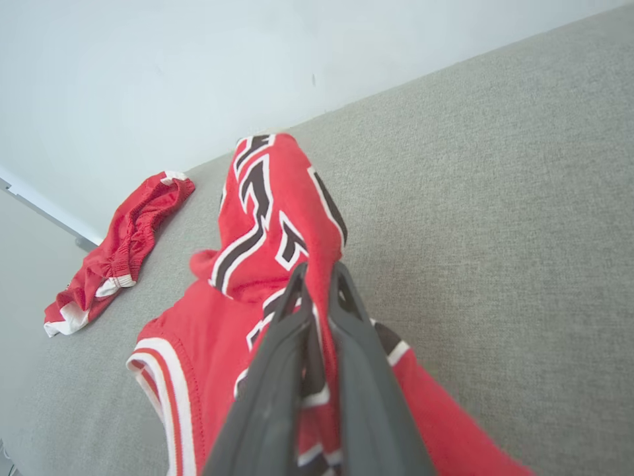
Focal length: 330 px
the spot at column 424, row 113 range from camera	26 centimeters
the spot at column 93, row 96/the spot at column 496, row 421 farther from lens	the spot at column 93, row 96
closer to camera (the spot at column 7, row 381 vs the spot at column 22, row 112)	the spot at column 22, row 112
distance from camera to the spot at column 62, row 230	106 centimeters
